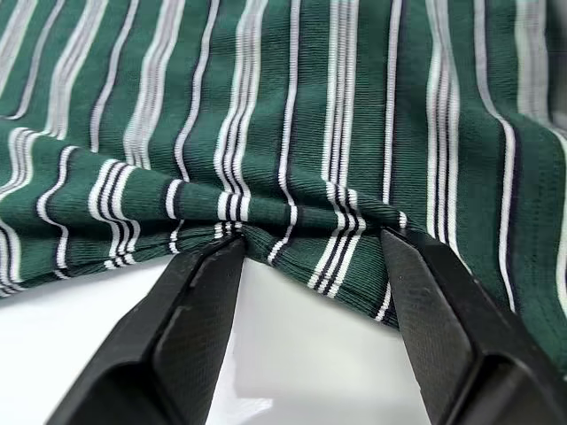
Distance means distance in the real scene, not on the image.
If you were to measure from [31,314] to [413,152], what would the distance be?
0.552ft

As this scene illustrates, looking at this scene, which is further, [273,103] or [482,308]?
[273,103]

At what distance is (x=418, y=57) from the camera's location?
0.336 feet

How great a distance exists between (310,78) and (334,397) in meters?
0.117

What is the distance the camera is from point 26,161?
11.3 cm

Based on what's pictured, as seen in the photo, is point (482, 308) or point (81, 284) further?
point (81, 284)

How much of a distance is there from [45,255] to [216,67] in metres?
0.101

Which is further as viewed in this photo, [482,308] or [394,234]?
[394,234]

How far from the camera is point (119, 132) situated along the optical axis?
0.113m

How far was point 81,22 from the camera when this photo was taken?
0.129 m

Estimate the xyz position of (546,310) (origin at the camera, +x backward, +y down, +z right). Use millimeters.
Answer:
(-81, 26, 77)

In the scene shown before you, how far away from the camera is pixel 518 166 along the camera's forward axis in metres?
0.088

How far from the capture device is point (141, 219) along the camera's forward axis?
101 millimetres

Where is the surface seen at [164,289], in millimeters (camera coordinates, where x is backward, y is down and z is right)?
(-62, 15, -30)

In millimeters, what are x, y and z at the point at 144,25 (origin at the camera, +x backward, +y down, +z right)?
(-124, -94, -69)

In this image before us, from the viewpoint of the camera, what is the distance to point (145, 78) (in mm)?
119

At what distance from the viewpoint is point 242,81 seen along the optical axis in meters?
0.109

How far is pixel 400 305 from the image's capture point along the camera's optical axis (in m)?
0.077

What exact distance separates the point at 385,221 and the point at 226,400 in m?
0.085

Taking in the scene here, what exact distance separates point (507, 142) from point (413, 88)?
1.42 inches

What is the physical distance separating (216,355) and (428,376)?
5.4cm
